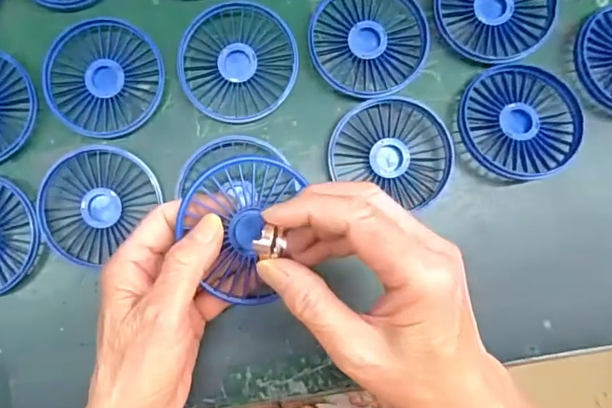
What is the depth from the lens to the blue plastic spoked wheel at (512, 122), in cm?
35.5
